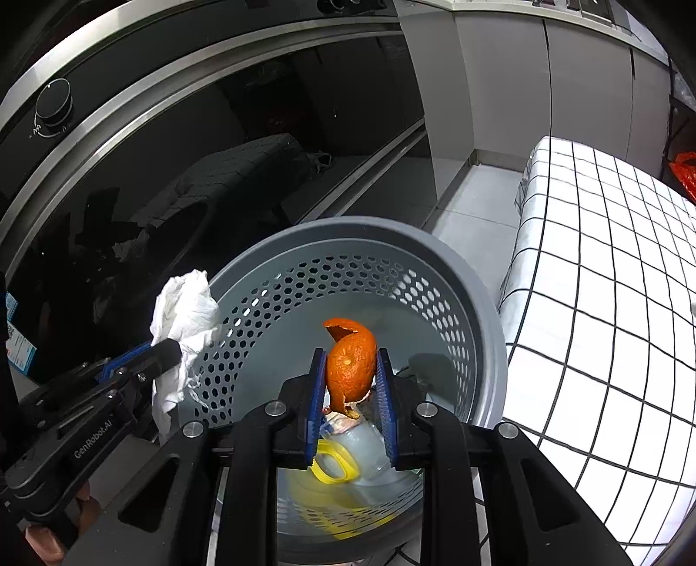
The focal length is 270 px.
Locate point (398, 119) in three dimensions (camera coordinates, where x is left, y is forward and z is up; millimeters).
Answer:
(-108, 488, 389)

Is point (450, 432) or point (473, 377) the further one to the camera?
point (473, 377)

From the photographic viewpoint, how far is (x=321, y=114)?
1.112 feet

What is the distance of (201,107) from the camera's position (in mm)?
207

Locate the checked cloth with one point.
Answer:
[609,261]

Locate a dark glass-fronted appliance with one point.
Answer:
(174, 153)

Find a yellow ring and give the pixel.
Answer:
[335, 468]

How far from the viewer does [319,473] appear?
0.920 ft

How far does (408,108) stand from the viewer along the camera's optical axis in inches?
19.75

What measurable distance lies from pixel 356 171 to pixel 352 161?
0.023 metres

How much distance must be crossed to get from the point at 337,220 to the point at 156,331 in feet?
0.567

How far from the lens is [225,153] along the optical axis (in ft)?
0.850

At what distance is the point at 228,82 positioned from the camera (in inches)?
8.44

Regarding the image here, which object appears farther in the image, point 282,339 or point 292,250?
point 282,339

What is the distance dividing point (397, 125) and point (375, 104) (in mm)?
94

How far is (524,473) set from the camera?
49mm

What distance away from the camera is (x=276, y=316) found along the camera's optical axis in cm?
30.1

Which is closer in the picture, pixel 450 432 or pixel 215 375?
pixel 450 432

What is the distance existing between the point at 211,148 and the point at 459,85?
3.052 ft

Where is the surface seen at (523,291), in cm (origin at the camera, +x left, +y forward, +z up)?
(-12.6, 16.4, 0.4)
